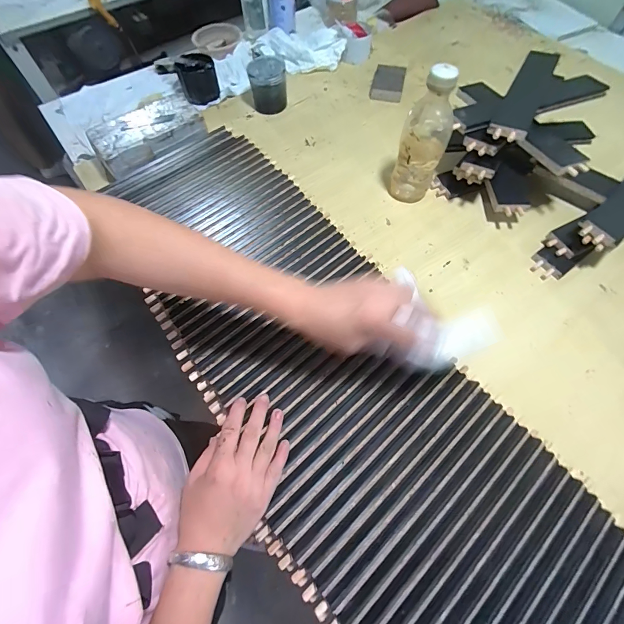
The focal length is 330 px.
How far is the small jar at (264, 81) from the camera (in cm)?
72.9
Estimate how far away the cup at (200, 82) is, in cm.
76.4
